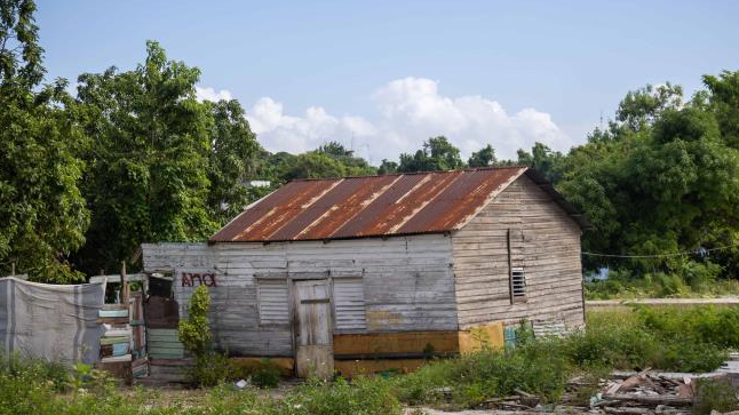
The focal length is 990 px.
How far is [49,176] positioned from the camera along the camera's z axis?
70.1ft

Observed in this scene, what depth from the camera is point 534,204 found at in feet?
76.5

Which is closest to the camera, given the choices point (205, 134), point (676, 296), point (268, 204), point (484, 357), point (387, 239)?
point (484, 357)

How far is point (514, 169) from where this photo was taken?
22752 millimetres

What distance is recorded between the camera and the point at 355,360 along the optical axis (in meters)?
20.9

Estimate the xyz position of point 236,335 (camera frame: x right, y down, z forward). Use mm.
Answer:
(-3025, 2912, 22636)

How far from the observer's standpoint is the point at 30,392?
34.2ft

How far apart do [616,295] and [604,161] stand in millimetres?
7833

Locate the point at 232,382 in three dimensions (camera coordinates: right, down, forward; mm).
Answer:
(-2916, 3738, 21248)

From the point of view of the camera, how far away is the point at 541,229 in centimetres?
2345

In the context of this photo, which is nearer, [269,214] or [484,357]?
[484,357]

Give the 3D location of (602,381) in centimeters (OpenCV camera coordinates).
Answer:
(385, 288, 1624)

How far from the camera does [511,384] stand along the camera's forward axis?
16160 mm

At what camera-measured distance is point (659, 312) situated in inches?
893

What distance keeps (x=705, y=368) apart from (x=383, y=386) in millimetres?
8598

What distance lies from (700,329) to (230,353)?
10.4 metres

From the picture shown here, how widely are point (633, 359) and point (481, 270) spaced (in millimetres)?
4146

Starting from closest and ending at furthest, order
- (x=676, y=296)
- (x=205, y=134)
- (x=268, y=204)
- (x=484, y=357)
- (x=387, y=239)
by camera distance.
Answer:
(x=484, y=357)
(x=387, y=239)
(x=268, y=204)
(x=205, y=134)
(x=676, y=296)

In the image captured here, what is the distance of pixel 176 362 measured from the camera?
22.5 meters

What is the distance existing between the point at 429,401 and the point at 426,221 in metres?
5.39

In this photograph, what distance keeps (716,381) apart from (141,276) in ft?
43.7

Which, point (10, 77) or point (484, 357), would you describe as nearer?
point (484, 357)
